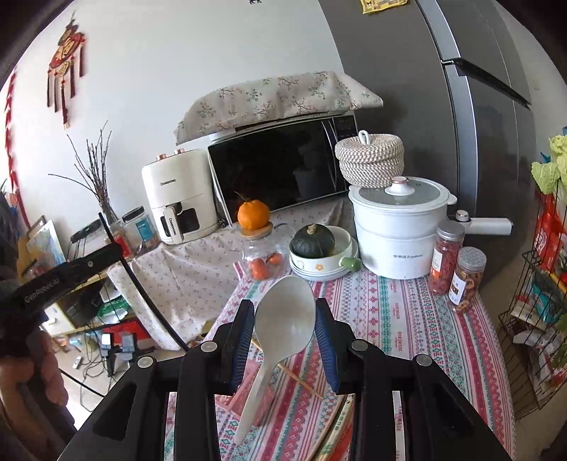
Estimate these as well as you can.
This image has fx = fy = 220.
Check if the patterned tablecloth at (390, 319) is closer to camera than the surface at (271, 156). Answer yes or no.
Yes.
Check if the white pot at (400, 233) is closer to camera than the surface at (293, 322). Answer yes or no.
No.
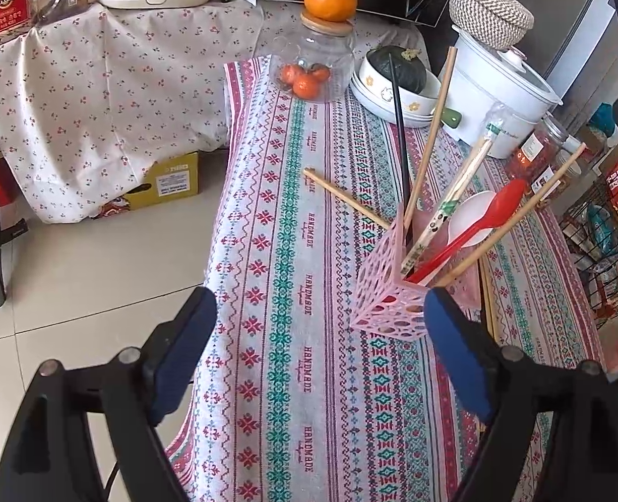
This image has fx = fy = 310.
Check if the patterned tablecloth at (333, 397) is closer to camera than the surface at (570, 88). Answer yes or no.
Yes.
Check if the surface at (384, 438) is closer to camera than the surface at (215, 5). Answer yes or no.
Yes.
